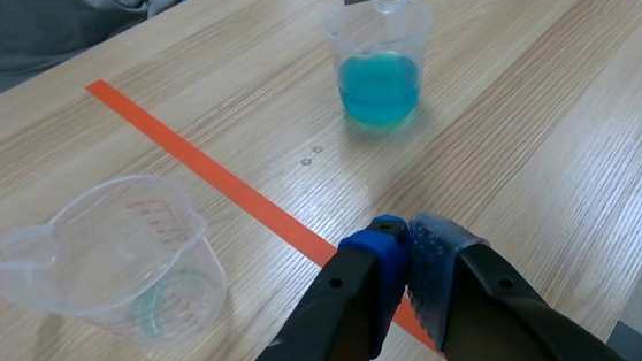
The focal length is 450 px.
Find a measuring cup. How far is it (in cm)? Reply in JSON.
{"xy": [123, 261], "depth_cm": 31.8}
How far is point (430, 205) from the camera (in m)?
0.375
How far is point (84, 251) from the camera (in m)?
0.282
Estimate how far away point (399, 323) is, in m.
0.312
